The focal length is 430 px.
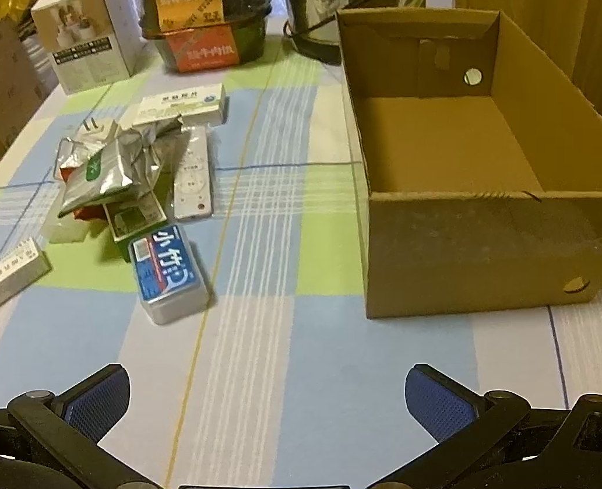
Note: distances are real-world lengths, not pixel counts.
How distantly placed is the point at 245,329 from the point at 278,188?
169mm

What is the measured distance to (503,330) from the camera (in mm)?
326

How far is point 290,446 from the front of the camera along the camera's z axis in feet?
0.94

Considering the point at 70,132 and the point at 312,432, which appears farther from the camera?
the point at 70,132

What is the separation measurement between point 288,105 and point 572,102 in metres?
0.36

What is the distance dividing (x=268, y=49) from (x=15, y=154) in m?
0.45

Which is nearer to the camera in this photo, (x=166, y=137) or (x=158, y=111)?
(x=166, y=137)

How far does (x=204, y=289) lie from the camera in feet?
1.17

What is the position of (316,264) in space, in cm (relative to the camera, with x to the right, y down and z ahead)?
(1.4, 1.7, 38.8)

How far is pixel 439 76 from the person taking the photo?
0.52 meters

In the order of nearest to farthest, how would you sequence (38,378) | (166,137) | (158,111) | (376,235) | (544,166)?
(376,235) < (38,378) < (544,166) < (166,137) < (158,111)

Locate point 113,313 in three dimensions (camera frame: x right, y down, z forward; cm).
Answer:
(-17.0, 6.2, 37.1)

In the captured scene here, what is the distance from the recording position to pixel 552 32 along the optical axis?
0.73 metres

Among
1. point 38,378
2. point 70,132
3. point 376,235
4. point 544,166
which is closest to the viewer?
point 376,235

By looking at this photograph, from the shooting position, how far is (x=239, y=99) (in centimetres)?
58.5

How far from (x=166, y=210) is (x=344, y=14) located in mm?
305

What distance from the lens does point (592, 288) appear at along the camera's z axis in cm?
31.1

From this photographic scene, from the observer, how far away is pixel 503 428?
0.07 m

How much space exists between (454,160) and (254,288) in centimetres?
26.3

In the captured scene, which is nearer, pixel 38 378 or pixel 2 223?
pixel 38 378

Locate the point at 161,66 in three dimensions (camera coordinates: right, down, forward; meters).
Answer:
(-0.237, -0.314, 0.693)

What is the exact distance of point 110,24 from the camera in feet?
1.96

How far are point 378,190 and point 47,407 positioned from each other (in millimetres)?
392
